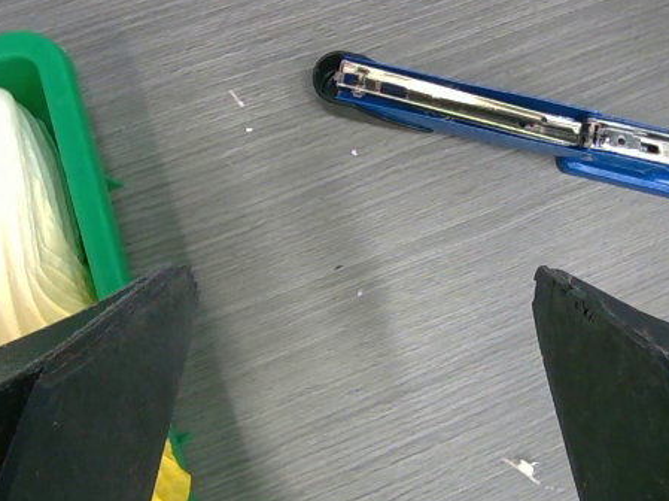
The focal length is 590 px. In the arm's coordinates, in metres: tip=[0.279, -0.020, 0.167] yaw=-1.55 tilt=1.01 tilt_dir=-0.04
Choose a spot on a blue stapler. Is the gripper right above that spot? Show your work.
Blue stapler: pixel (601, 146)
Where the gripper would land: (339, 284)
Offset right in the image ≈ 0.131 m
Offset up in the image ≈ 0.068 m
Image right, in the arm's axes = (cos(yaw), sin(yaw)) = (cos(-1.55), sin(-1.55)) = (0.021, -1.000)
Image up, in the arm's axes = (-sin(yaw), cos(yaw)) = (1.000, 0.021)
Move = offset right × image right + offset up × image up = 0.131 × (0.021, -1.000) + 0.068 × (1.000, 0.021) = (0.071, -0.130) m
Target = tip + move = (0.279, -0.020) + (0.071, -0.130) = (0.350, -0.150) m
Length of the move = √(0.071² + (-0.130)²) = 0.148 m
Lined up (within 0.02 m)? 0.148 ≥ 0.02, so no
